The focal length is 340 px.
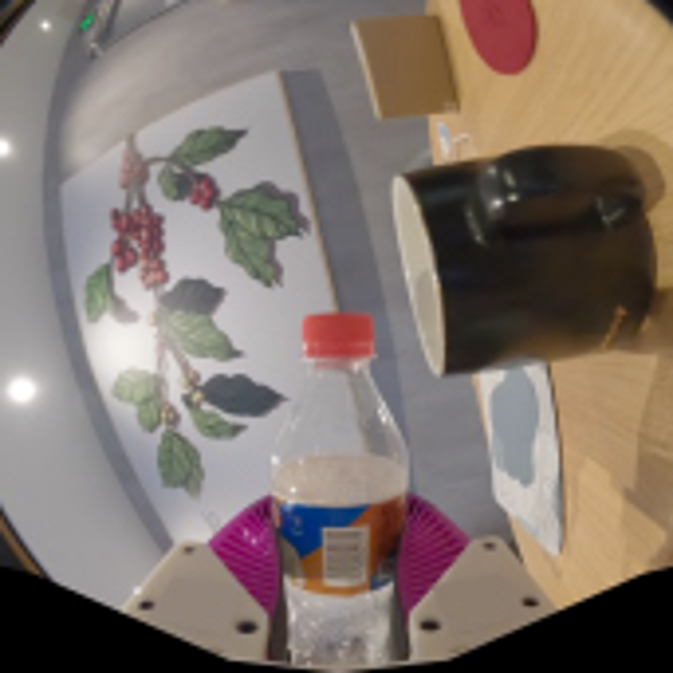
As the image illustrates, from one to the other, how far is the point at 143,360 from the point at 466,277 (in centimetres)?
149.9

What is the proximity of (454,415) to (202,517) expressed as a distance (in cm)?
131.2

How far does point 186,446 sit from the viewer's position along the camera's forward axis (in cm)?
138.4

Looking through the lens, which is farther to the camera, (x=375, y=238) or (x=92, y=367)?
(x=92, y=367)

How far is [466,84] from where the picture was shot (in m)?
0.234

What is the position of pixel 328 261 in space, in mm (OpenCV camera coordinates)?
(-28, -266, 1201)

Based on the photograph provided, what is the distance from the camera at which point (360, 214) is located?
3.867 feet

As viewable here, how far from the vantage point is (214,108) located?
1.081 meters

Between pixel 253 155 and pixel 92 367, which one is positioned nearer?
pixel 253 155

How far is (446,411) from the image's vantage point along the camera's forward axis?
1.308m

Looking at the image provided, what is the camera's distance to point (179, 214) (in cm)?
118.1

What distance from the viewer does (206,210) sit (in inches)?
46.10

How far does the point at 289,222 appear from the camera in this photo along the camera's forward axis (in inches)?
45.82

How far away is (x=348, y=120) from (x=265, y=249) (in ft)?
1.929

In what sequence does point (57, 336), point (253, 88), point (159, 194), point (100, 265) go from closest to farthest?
1. point (253, 88)
2. point (159, 194)
3. point (100, 265)
4. point (57, 336)

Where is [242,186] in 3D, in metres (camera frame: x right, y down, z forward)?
(-0.343, -0.552, 1.146)

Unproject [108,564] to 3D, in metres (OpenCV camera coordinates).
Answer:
(-1.269, 1.220, 1.230)

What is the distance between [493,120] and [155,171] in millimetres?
1368

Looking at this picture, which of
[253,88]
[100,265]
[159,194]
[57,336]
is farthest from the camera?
[57,336]

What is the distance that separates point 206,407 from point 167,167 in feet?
3.310

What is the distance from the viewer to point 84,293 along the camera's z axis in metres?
1.278

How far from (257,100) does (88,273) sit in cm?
104.9

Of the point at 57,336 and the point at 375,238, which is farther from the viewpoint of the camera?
the point at 57,336
